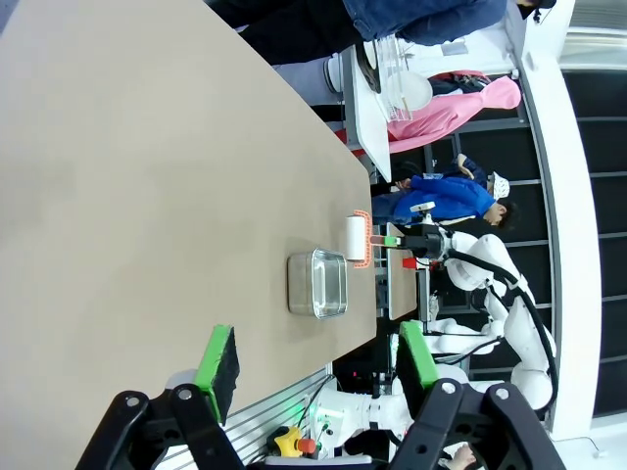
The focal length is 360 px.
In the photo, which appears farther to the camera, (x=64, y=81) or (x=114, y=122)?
(x=114, y=122)

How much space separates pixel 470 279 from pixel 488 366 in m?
4.051

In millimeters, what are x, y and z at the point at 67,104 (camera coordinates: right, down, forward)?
(-226, -125, 254)

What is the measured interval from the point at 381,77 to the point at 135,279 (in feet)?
5.616

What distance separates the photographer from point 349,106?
1.339 m

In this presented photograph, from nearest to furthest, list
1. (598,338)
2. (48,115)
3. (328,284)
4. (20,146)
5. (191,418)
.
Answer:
(191,418), (20,146), (48,115), (328,284), (598,338)

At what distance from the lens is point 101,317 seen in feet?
0.929

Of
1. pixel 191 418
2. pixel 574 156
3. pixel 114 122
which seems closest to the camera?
pixel 191 418

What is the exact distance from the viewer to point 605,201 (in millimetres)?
3474

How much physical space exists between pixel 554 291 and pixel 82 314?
16.434ft

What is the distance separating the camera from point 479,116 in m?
4.604

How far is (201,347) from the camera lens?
40.9 centimetres

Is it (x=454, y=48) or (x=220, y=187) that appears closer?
(x=220, y=187)

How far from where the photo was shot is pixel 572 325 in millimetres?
3510

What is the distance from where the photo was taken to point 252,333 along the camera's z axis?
0.513m

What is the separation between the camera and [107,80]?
29.5cm

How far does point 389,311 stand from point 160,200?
189.1cm

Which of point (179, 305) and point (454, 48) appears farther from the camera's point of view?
point (454, 48)

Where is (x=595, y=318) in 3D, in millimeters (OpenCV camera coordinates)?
(3523, 978, 3368)

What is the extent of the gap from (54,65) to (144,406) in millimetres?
315

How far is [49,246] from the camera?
0.788 ft

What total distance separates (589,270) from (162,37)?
4.833 meters

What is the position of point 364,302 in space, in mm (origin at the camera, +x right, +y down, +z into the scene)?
(160, 191, 1081)
